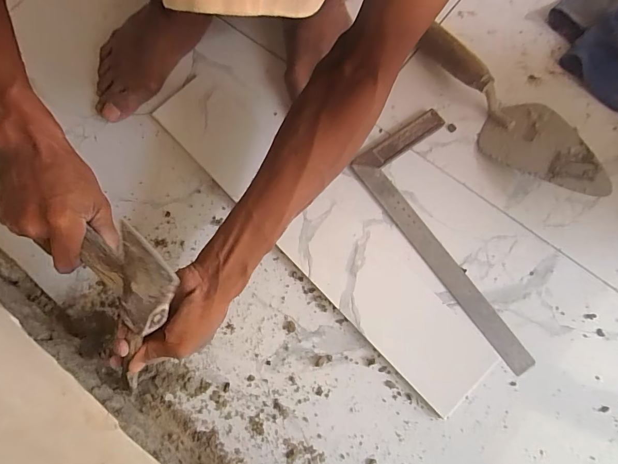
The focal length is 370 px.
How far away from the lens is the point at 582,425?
399mm

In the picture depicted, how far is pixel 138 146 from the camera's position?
473mm

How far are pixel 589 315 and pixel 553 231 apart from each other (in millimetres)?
99

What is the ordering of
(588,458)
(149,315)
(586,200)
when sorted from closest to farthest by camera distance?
(149,315) < (588,458) < (586,200)

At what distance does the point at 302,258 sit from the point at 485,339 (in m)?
0.222

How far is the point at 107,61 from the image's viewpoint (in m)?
0.483

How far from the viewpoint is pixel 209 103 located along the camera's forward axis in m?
0.475

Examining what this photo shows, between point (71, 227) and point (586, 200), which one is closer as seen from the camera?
point (71, 227)

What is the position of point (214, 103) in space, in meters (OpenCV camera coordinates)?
(-0.125, -0.167, 0.475)

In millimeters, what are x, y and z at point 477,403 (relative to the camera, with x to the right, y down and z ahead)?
(180, 184, 405)

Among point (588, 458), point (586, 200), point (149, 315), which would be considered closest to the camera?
point (149, 315)

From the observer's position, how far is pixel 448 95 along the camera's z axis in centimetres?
49.1

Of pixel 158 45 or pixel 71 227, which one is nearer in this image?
pixel 71 227

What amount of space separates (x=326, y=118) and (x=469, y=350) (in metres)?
0.292

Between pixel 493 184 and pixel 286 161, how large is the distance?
27.7 centimetres

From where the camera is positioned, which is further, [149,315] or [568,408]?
[568,408]

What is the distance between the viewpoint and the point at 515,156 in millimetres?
449

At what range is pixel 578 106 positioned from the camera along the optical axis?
48.8cm

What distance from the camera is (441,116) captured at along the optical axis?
0.487 meters

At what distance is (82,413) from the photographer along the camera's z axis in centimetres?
27.7

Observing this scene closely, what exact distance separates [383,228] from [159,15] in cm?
39.3

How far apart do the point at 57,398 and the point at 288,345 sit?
22.3 centimetres

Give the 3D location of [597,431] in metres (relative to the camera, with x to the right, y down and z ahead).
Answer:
(0.298, 0.207, 0.398)
